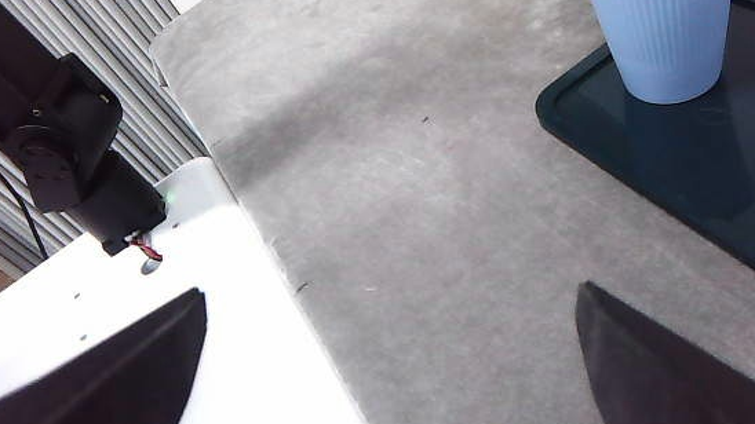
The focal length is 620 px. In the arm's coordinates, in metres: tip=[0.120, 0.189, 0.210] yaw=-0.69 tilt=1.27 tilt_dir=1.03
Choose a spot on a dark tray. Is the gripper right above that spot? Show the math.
Dark tray: pixel (728, 159)
Spot straight below the gripper: below the picture
Gap right in the picture ~ 0.113 m
Gap up in the picture ~ 0.177 m
Picture right, in the arm's axes = (cos(yaw), sin(yaw)) = (cos(-0.69), sin(-0.69)) = (0.771, -0.637)
Picture up, in the arm's axes = (-sin(yaw), cos(yaw)) = (0.637, 0.771)
Move = gap right * picture right + gap up * picture up = 0.113 * (0.771, -0.637) + 0.177 * (0.637, 0.771) = (0.200, 0.064) m
New position = tip + move = (0.120, 0.189) + (0.200, 0.064) = (0.320, 0.253) m
Length of the move = sqrt(0.200**2 + 0.064**2) = 0.210 m
Lined up (within 0.02 m)? 0.210 >= 0.02, so no
